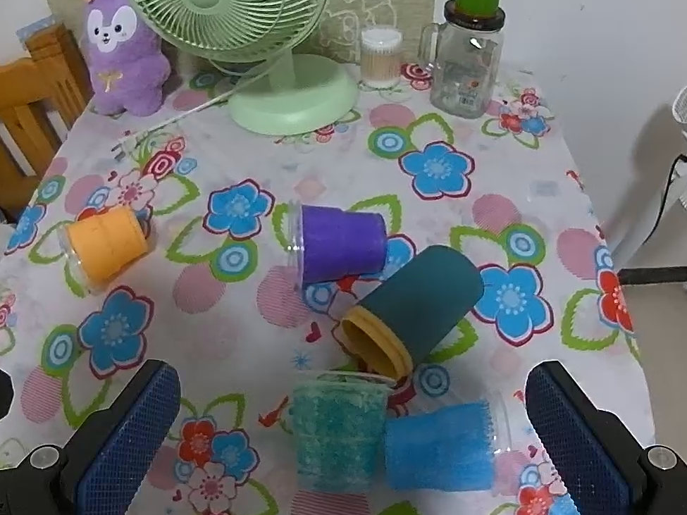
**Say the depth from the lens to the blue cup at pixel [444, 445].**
25.1 cm

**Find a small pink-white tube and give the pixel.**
No small pink-white tube in view, so I can't say.

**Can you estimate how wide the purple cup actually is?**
7.2 cm

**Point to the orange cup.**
[106, 244]

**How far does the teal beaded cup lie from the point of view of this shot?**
25.9 cm

